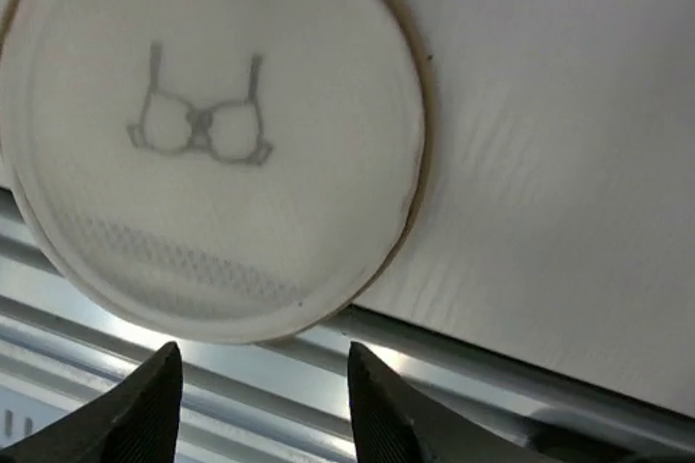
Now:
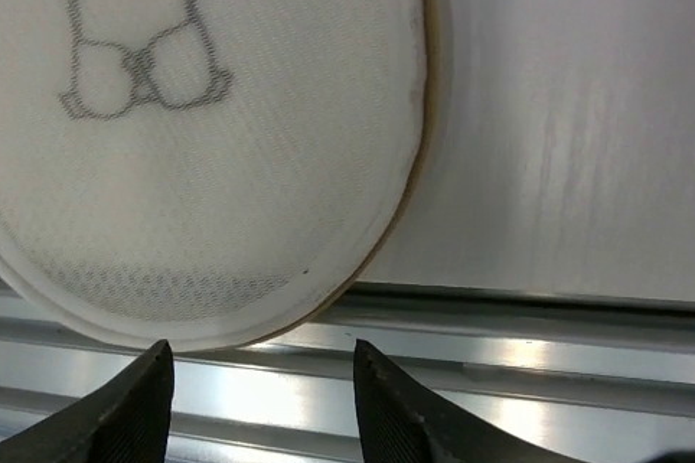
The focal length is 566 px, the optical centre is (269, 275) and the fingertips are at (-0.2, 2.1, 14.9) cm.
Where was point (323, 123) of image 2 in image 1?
[333, 202]
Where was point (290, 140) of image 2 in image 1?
[308, 207]
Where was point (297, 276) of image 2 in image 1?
[292, 305]
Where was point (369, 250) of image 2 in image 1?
[351, 295]
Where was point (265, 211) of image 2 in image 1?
[276, 252]
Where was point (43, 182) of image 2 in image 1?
[97, 185]
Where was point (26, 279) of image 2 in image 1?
[68, 261]
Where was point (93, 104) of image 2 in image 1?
[153, 140]
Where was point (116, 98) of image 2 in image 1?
[174, 140]
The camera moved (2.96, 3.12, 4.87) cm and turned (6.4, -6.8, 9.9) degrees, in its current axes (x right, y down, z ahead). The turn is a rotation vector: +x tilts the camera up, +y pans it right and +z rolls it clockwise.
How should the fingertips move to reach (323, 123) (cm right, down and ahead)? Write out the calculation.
Match in image 1: (333, 202)
Lens distortion: small
Corrected for the turn = (333, 202) rotated by (-6.4, 6.8, -9.9) degrees = (393, 249)
Shift in y = 249 - 123 = 126 px
Pixels from centre = 249 - 275 = -26 px
Depth = (focal length · move down - pixels from centre · move ahead) / shift = (566 · 3.12 - (-26) · 4.87) / 126 = (1765.92 - (-126.62)) / 126 = 1892.54 / 126 = 15.0 cm
Right of the camera = (x - centre x) · depth / focal length = (323 - 269) · 15.0 / 566 = 1.4 cm
Down from the camera = (y - centre y) · depth / focal length = (123 - 275) · 15.0 / 566 = -4.0 cm
Offset = (right, down, depth) - fingertips = (1.4, -4.0, 15.0) - (-0.2, 2.1, 14.9) = (1.6, -6.1, 0.1) cm
Between the fingers? no
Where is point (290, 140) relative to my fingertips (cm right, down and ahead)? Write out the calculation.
Match in image 1: (308, 207)
Lens distortion: small
Corrected for the turn = (308, 207) rotated by (-6.4, 6.8, -9.9) degrees = (369, 258)
Shift in y = 258 - 140 = 118 px
Pixels from centre = 258 - 275 = -17 px
Depth = (focal length · move down - pixels from centre · move ahead) / shift = (566 · 3.12 - (-17) · 4.87) / 118 = (1765.92 - (-82.79)) / 118 = 1848.71 / 118 = 15.7 cm
Right of the camera = (x - centre x) · depth / focal length = (290 - 269) · 15.7 / 566 = 0.6 cm
Down from the camera = (y - centre y) · depth / focal length = (140 - 275) · 15.7 / 566 = -3.7 cm
Offset = (right, down, depth) - fingertips = (0.6, -3.7, 15.7) - (-0.2, 2.1, 14.9) = (0.8, -5.8, 0.8) cm
Between the fingers? no
